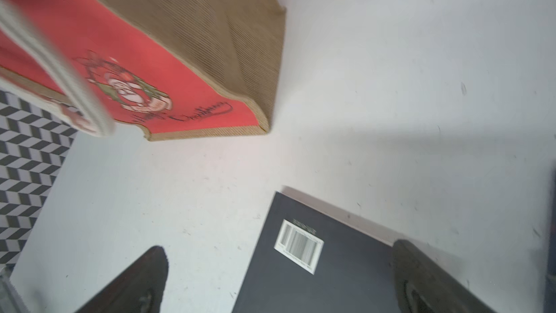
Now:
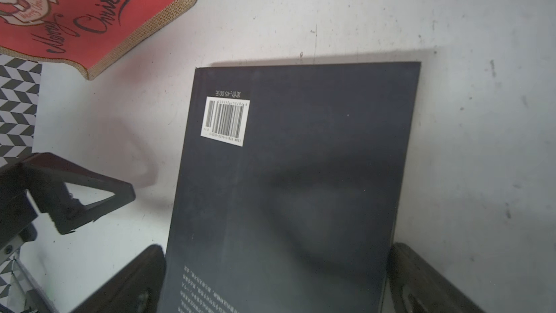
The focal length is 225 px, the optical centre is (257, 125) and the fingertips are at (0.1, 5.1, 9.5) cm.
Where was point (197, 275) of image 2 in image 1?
out of view
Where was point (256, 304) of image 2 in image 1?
out of view
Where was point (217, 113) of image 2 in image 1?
[292, 237]
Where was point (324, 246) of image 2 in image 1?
out of view
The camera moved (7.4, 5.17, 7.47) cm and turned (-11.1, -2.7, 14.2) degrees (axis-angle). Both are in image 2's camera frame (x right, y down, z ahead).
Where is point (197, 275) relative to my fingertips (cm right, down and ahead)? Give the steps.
Same point in image 1: out of view, so can't triangulate
Depth by eye ≈ 13.8 cm
Right of the camera ≈ -3.7 cm
Down from the camera ≈ 8.6 cm
From the fingertips = (right, down, depth) - fingertips = (-3.7, 8.6, 13.8) - (0.1, 5.1, 9.5) = (-3.8, 3.5, 4.3) cm
Between the fingers? no
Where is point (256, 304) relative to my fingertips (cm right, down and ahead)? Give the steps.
Same point in image 1: out of view, so can't triangulate
Depth by eye ≈ 11.1 cm
Right of the camera ≈ -0.1 cm
Down from the camera ≈ 8.2 cm
From the fingertips = (right, down, depth) - fingertips = (-0.1, 8.2, 11.1) - (0.1, 5.1, 9.5) = (-0.2, 3.1, 1.6) cm
Between the fingers? no
